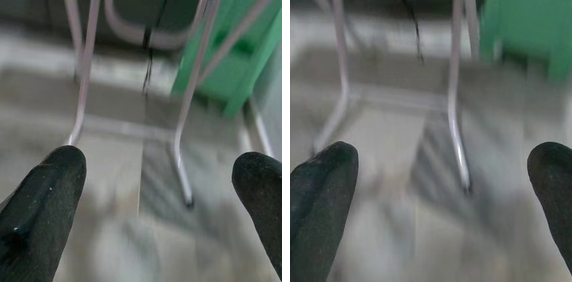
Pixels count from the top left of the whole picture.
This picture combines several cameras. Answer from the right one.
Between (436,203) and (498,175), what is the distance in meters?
0.201

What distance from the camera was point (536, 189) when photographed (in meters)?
0.098

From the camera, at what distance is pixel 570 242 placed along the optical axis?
77 mm

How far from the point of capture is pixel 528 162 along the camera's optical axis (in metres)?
0.104

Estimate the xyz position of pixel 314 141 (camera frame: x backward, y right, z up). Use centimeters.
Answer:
(-92.1, -39.9, -0.1)

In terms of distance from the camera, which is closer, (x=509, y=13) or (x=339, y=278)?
(x=339, y=278)

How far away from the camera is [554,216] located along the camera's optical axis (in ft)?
0.280

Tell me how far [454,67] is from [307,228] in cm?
72.4

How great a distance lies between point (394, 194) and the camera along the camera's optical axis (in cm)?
79.9

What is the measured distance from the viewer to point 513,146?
83.3cm

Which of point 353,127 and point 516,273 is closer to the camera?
point 516,273

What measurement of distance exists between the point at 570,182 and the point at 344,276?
767 mm

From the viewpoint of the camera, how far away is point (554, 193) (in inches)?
3.35

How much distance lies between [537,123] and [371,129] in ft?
1.790

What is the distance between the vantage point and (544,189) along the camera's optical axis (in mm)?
91

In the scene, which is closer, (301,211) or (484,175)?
(301,211)

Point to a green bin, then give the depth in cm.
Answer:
[534,21], 84.3 cm

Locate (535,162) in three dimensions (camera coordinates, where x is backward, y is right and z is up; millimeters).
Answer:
(-98, 38, -8)
